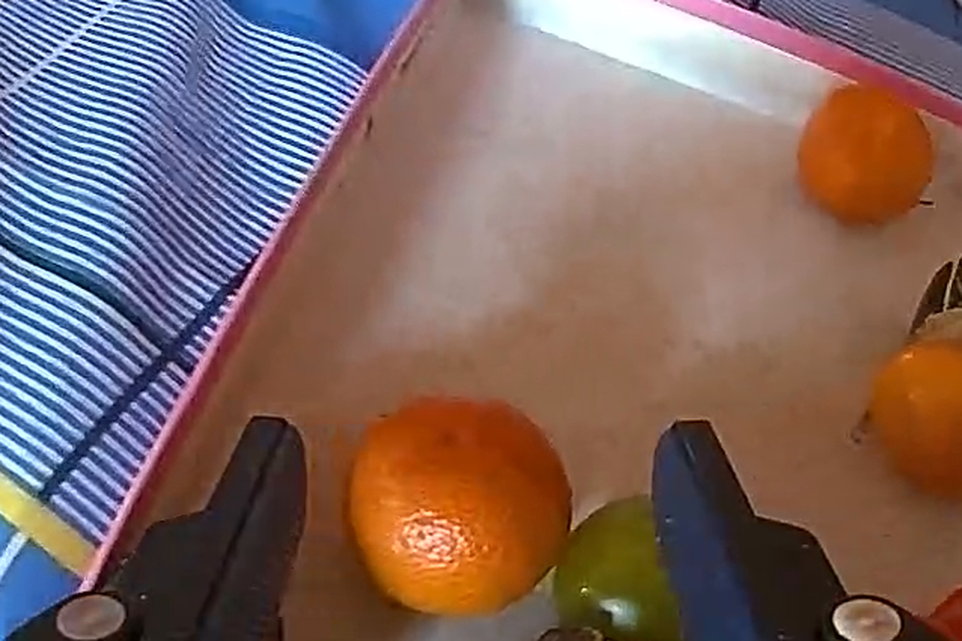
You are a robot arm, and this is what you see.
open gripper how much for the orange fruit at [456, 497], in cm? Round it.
4 centimeters.

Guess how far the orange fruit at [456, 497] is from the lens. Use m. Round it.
0.14 meters.

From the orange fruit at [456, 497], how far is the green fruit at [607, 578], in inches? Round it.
1 inch.

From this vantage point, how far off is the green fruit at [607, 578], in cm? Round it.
14 centimeters.

